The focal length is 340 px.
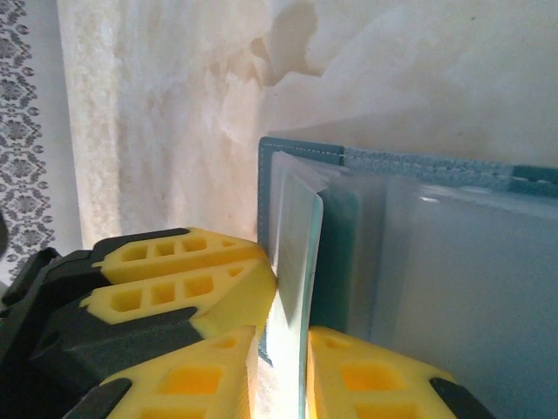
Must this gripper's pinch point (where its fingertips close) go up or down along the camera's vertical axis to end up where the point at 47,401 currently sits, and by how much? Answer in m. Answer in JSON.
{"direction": "down", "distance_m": 0.021}

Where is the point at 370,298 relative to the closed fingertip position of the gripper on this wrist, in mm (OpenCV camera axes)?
(26, -10, 8)

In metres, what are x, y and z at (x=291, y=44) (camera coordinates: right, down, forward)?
(0.005, -0.062, 0.126)

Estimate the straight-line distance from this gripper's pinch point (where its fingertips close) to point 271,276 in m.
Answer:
0.04

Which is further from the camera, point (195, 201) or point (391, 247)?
point (195, 201)

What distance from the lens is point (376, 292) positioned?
100 mm

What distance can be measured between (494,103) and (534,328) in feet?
0.16

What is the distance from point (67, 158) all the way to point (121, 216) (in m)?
0.31

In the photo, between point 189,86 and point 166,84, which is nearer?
point 189,86

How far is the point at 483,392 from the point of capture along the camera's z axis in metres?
0.08

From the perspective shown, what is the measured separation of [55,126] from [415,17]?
625 mm

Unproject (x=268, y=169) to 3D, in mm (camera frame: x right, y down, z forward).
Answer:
(-5, -18, 144)

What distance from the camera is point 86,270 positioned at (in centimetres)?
12.7

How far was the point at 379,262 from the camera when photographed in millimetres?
98

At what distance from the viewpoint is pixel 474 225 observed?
7.7cm

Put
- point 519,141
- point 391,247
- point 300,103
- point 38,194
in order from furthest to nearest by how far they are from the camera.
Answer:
1. point 38,194
2. point 300,103
3. point 391,247
4. point 519,141

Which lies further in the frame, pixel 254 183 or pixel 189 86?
pixel 189 86

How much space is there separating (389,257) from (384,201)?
0.02 metres

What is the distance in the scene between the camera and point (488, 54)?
0.253 ft

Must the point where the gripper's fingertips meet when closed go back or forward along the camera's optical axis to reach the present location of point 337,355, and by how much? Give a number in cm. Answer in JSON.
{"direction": "back", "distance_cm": 2.1}

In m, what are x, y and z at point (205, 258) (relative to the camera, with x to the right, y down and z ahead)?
(-0.029, 0.018, 0.134)

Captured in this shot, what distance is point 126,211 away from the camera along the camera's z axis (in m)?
0.33

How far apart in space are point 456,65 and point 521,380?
73mm

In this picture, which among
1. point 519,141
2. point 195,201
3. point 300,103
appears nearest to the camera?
point 519,141

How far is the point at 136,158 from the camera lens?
28.8cm

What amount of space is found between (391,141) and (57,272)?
0.13 metres

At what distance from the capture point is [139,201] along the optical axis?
0.973ft
